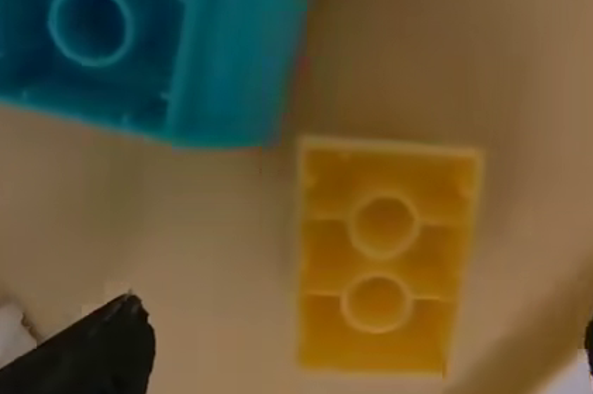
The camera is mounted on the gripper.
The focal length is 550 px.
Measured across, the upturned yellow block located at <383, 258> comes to 0.03 m.
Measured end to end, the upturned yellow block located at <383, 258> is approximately 0.04 m.
